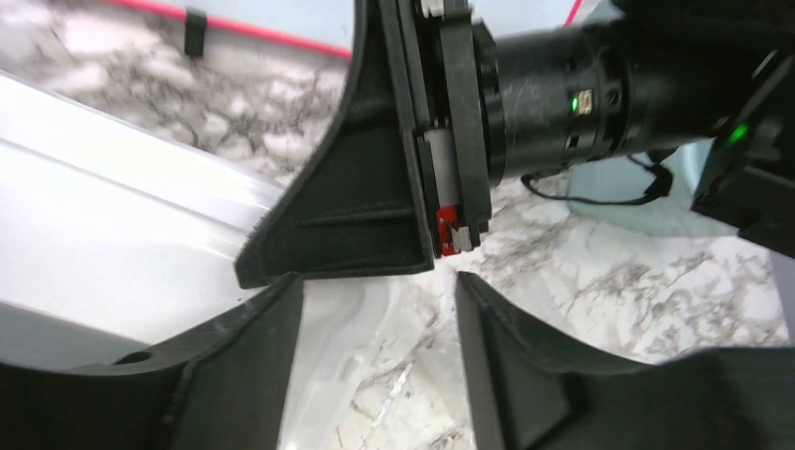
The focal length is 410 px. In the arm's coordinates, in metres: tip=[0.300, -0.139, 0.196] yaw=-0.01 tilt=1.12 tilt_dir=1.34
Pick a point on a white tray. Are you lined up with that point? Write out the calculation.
White tray: pixel (130, 215)
Spot straight below the gripper: (347, 287)
Error right in the image ~ -0.093 m
Error up in the image ~ 0.032 m
Image right, in the arm's axes = (cos(yaw), sin(yaw)) = (cos(-0.01), sin(-0.01)) = (1.000, -0.010)
Image up, in the arm's axes = (-sin(yaw), cos(yaw)) = (0.010, 1.000)
Move = error right * image right + error up * image up = -0.093 * (1.000, -0.010) + 0.032 * (0.010, 1.000) = (-0.093, 0.033) m
New position = tip + move = (0.300, -0.139) + (-0.093, 0.033) = (0.207, -0.106) m
Length of the move = sqrt((-0.093)**2 + 0.033**2) = 0.099 m
Lined up (within 0.02 m)? 0.099 >= 0.02, so no
